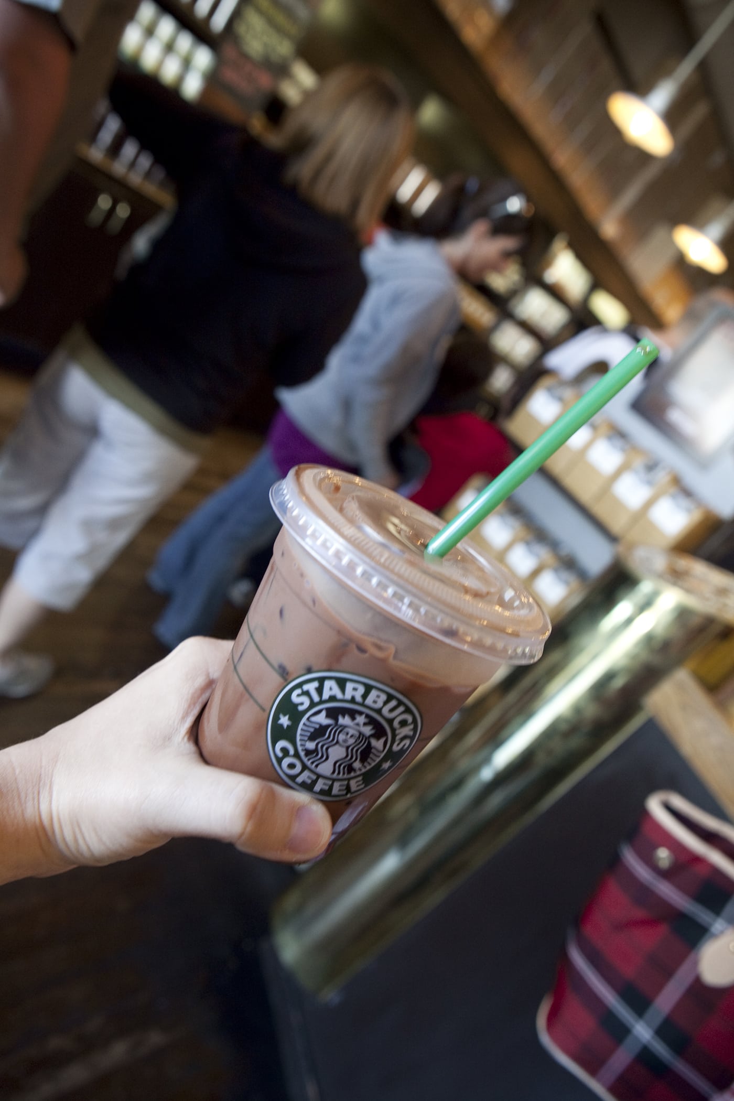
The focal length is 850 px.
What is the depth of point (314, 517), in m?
0.27
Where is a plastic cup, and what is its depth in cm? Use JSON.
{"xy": [360, 644], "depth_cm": 26.4}
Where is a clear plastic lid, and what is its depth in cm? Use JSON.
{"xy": [403, 570], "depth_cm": 26.3}
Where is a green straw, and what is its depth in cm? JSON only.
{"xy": [542, 448], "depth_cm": 26.4}
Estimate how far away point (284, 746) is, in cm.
28.1
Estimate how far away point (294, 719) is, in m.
0.28
